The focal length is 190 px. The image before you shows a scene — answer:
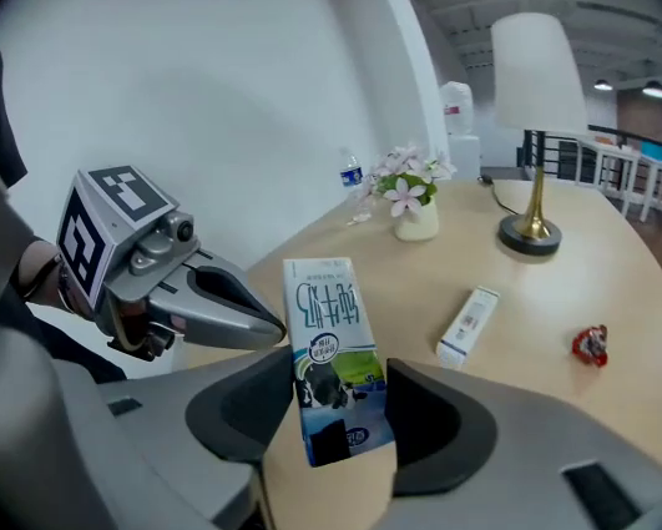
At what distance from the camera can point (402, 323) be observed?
0.818 ft

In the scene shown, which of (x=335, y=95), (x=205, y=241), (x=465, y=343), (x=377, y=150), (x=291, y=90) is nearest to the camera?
(x=465, y=343)

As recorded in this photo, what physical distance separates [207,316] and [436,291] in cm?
29.5

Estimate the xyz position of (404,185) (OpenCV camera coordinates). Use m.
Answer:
(0.134, -0.148, 0.314)

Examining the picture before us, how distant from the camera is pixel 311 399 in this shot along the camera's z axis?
84 millimetres

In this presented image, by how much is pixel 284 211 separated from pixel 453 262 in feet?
1.816

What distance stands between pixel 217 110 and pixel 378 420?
0.730 metres

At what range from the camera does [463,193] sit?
0.513 m

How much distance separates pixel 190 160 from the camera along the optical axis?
0.411 meters

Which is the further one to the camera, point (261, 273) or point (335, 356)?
point (261, 273)

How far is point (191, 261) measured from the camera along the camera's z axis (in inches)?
5.74

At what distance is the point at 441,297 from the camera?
0.256 meters

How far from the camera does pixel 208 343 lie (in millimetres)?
123

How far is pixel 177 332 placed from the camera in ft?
0.368

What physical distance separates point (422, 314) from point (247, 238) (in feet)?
1.769

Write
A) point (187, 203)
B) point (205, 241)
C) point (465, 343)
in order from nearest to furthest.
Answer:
point (465, 343), point (187, 203), point (205, 241)

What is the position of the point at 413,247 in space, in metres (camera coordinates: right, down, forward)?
(0.178, -0.038, 0.382)

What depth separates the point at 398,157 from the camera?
12.67 inches

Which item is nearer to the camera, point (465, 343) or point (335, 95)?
point (465, 343)

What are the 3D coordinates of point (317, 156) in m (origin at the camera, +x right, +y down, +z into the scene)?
(-0.060, -0.438, 0.696)

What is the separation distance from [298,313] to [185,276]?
102 mm

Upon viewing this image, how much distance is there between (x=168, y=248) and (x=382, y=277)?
316 mm
